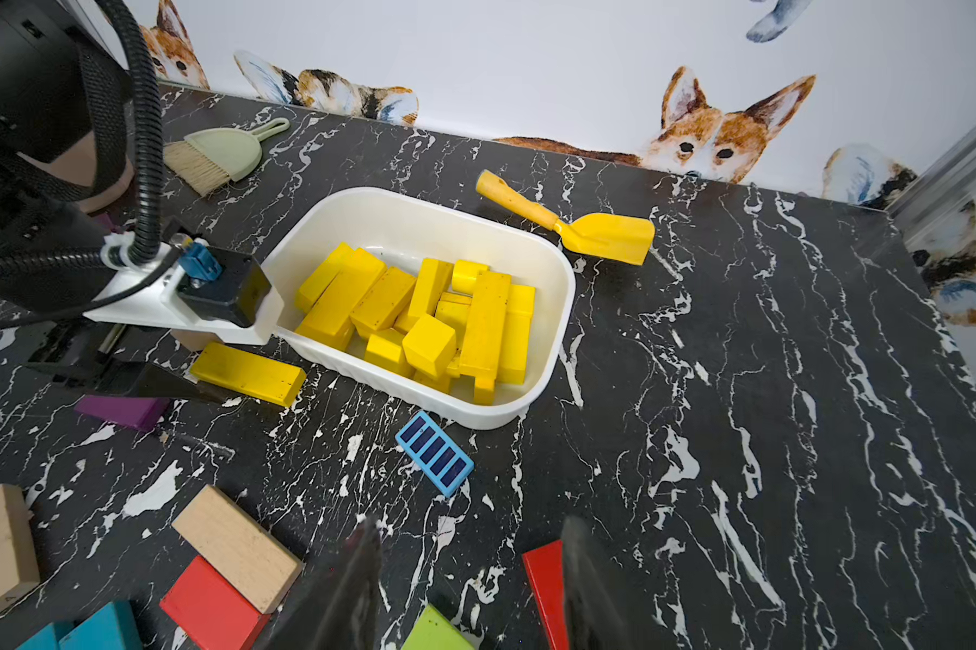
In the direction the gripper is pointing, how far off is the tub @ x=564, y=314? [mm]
The remaining forward travel before the fingers are even with the tub @ x=564, y=314 is 190 mm.
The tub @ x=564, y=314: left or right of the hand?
With the gripper as reference, the tub @ x=564, y=314 sits to the right.
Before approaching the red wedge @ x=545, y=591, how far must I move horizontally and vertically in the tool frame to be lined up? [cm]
The alignment correction needed for the red wedge @ x=545, y=591 in the gripper's own frame is 4.5 cm right and 15.3 cm down.
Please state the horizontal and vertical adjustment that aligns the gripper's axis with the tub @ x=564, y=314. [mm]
To line the gripper up with the tub @ x=564, y=314 in its own frame, it should move 68 mm right and 27 mm down.
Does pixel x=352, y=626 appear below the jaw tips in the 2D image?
Yes.
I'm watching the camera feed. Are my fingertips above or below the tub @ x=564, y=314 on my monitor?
The fingertips appear below the tub @ x=564, y=314 in the picture.
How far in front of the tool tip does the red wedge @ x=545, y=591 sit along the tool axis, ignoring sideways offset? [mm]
In the gripper's forward direction, the gap from the tips to the red wedge @ x=545, y=591 measures 75 mm.
